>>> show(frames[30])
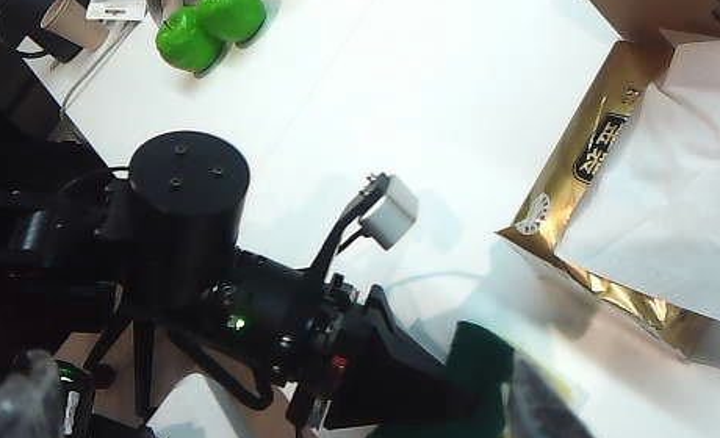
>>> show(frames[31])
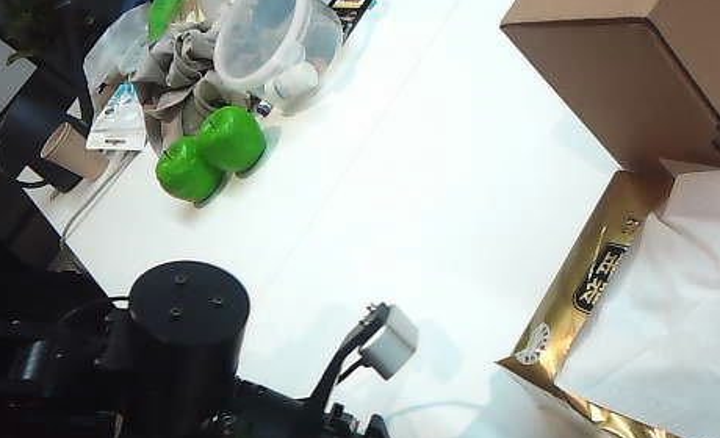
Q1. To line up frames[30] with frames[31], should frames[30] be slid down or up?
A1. down

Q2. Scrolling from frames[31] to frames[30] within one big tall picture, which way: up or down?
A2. down

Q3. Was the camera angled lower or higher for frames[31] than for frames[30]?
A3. higher

